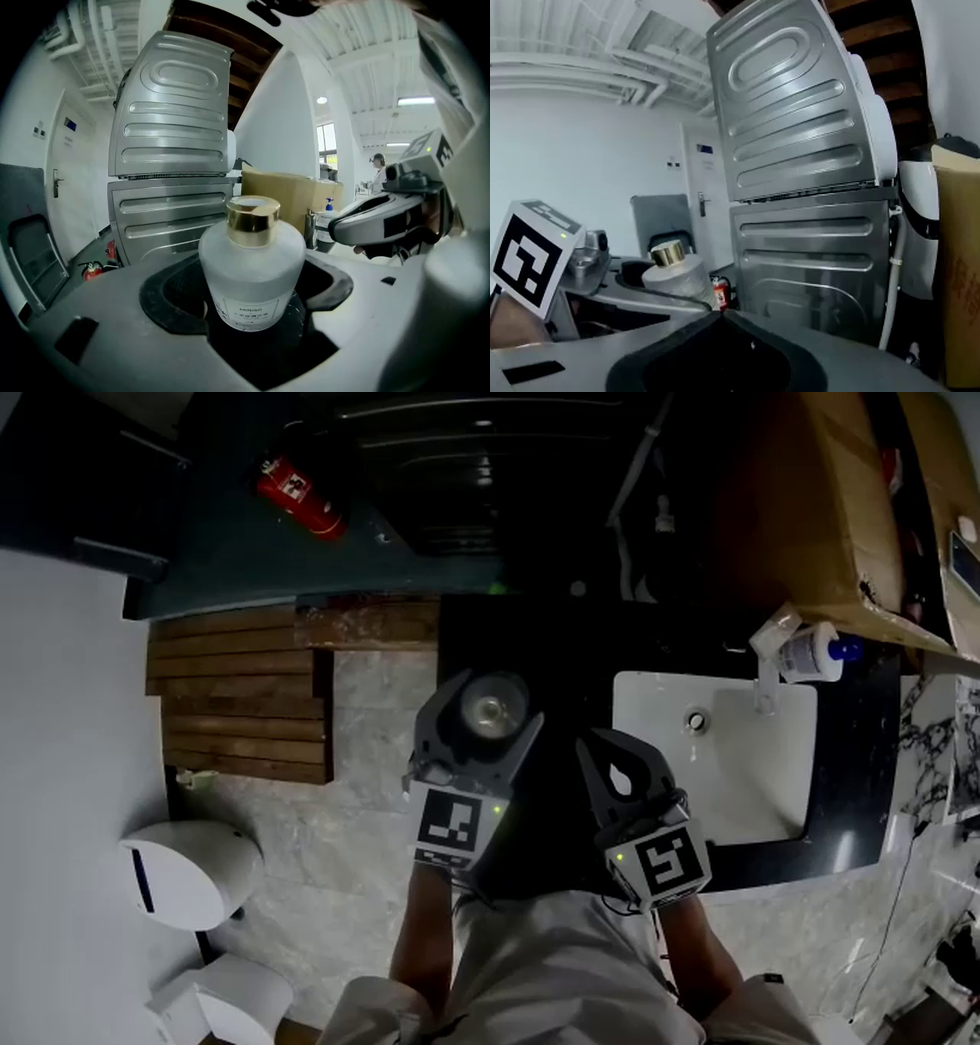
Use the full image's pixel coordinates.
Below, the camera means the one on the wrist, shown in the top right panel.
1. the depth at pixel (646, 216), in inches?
About 62.4 in.
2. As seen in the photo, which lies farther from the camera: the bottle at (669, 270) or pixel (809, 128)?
Pixel (809, 128).
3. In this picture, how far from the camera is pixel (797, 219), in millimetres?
About 501 mm.
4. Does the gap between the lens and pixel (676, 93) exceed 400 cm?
No.
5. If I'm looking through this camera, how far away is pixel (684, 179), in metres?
About 2.219 m.
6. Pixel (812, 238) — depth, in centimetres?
About 47.1 cm.
